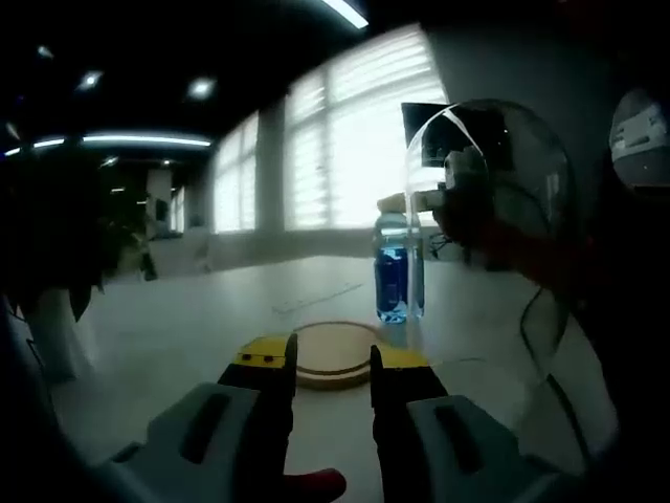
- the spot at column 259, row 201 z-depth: 266.0 centimeters.
